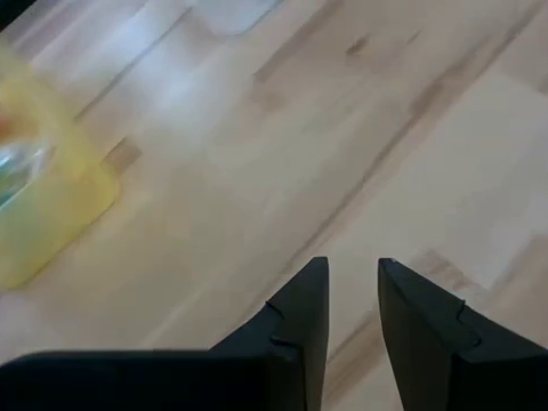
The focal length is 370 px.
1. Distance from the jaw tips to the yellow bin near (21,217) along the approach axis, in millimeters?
Around 100 mm forward.
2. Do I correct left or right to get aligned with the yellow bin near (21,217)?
For the yellow bin near (21,217), it's left.
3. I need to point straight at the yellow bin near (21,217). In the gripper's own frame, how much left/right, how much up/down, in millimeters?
You'd move 183 mm left and 21 mm down.
